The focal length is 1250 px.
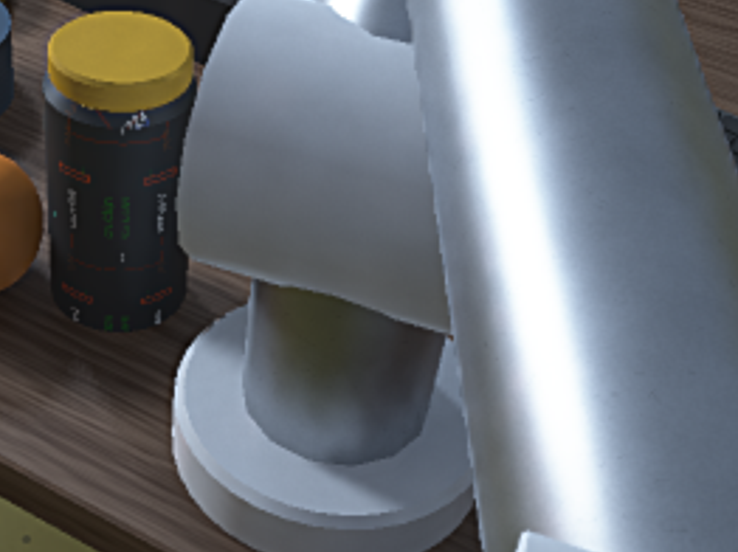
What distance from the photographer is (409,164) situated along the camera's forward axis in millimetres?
418

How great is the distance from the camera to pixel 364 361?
484 millimetres

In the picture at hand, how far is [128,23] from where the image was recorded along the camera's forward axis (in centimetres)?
55.2

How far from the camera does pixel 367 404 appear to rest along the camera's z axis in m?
0.500

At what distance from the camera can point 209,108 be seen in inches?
16.77

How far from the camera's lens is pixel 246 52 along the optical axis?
0.430 metres
